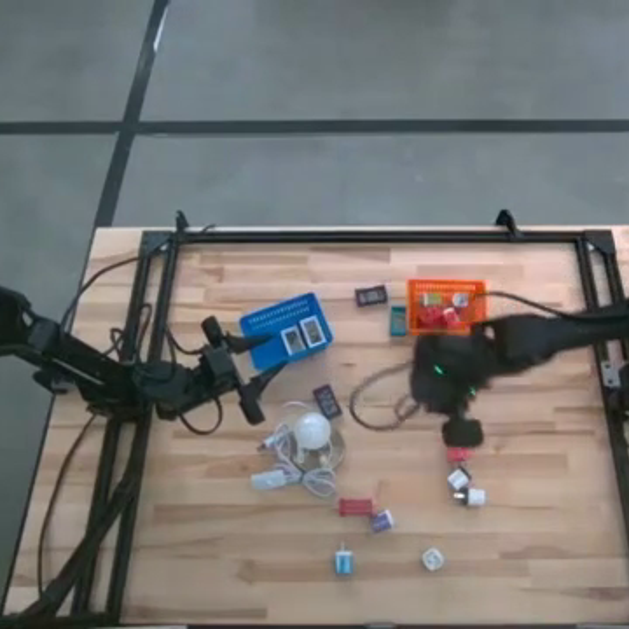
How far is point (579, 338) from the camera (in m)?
0.700
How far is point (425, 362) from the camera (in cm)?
77.5
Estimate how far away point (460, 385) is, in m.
0.824
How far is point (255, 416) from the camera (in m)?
0.866
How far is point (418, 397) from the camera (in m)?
0.827
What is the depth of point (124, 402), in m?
0.854
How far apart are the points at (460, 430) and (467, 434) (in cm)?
1.2
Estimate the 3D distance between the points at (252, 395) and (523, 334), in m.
0.428
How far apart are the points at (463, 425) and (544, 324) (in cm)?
21.0
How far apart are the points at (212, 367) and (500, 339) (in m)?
0.422
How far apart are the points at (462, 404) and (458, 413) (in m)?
0.025
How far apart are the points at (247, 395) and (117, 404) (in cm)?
19.8
